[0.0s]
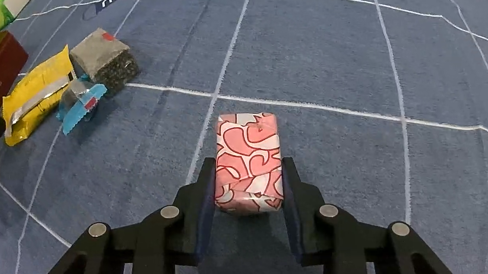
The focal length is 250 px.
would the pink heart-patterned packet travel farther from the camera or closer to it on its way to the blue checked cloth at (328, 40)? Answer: farther
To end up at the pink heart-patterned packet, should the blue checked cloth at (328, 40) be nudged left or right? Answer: left
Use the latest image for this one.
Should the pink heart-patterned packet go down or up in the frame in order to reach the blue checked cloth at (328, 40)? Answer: up
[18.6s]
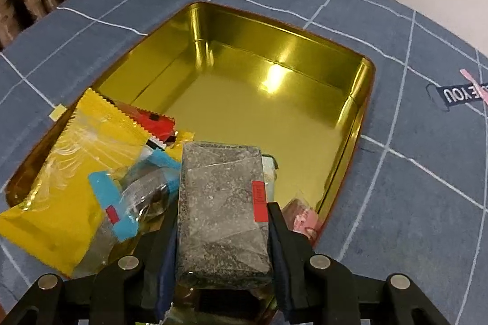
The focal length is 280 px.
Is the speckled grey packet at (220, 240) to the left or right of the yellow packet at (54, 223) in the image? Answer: right
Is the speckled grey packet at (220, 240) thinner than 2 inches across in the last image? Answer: yep
